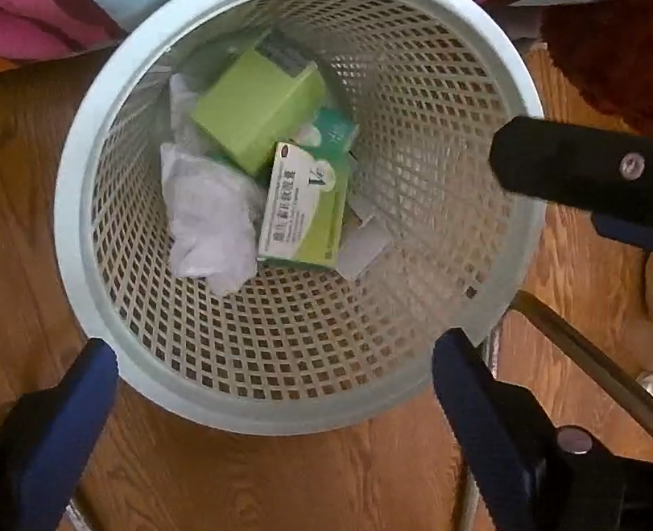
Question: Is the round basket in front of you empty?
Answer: No, it isn't.

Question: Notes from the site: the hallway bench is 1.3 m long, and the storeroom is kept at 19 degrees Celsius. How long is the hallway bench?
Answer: The hallway bench is 1.3 m long.

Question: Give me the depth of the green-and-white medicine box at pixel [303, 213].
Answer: 336 millimetres

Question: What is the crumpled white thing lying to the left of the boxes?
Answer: It looks like a crumpled piece of white tissue or thin plastic.

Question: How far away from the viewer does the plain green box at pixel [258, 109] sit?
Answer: 317 millimetres

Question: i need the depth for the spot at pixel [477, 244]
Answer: 302 millimetres

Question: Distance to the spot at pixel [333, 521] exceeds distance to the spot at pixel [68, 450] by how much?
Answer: 517 millimetres

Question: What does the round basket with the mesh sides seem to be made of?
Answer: Plastic.

